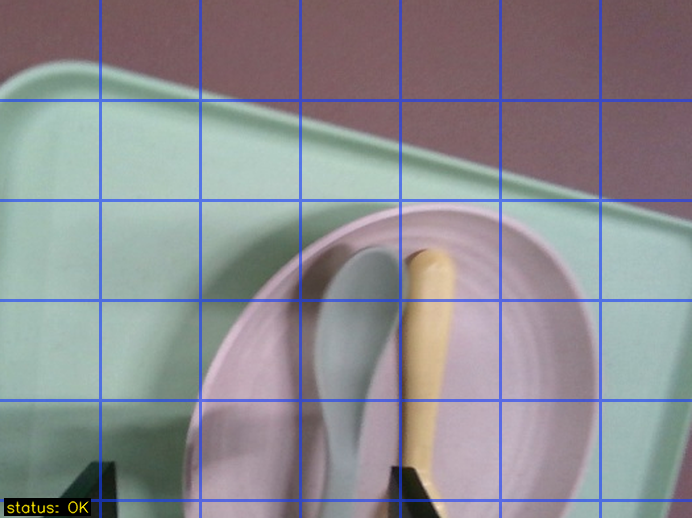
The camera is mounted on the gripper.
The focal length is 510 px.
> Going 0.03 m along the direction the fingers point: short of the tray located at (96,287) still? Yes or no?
No.
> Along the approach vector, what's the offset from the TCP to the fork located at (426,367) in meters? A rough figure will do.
0.04
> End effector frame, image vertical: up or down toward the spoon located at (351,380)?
up
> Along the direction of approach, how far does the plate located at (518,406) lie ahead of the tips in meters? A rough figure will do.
0.07
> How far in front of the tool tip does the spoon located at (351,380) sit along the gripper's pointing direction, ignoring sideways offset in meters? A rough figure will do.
0.03
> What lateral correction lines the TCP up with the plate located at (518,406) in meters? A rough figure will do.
right: 0.12
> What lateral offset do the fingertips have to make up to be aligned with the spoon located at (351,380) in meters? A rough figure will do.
right: 0.04
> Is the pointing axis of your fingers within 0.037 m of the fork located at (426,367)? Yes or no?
No.
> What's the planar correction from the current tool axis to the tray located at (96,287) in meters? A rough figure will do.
left: 0.05, up: 0.07
